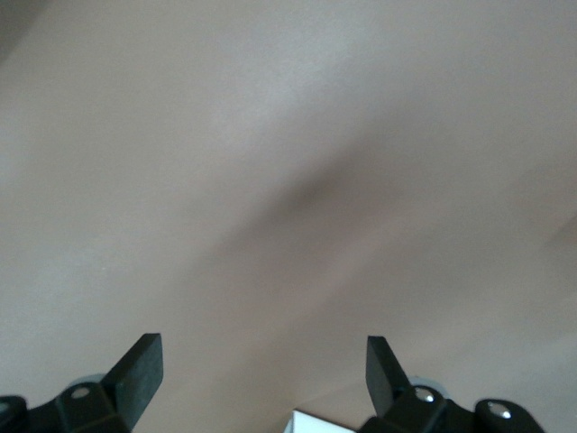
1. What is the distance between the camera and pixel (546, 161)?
approx. 38.3 centimetres
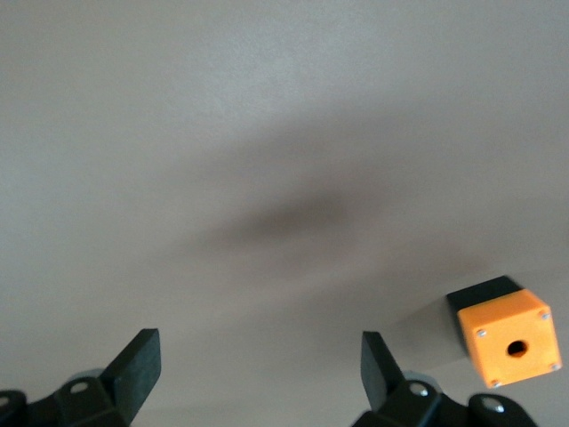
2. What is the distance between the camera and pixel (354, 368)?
approx. 41.7 centimetres
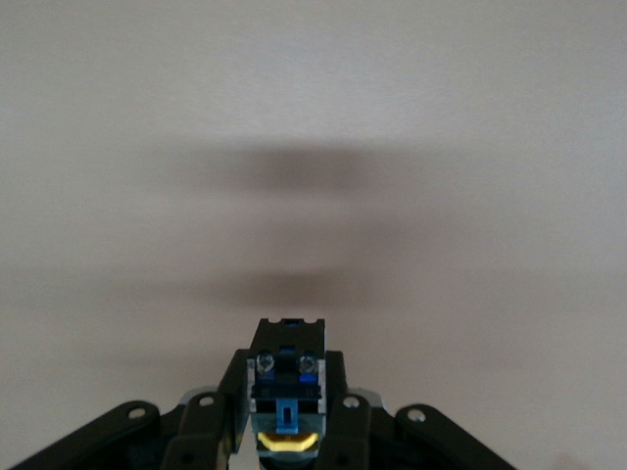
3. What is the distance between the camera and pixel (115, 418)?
approx. 10.8 centimetres
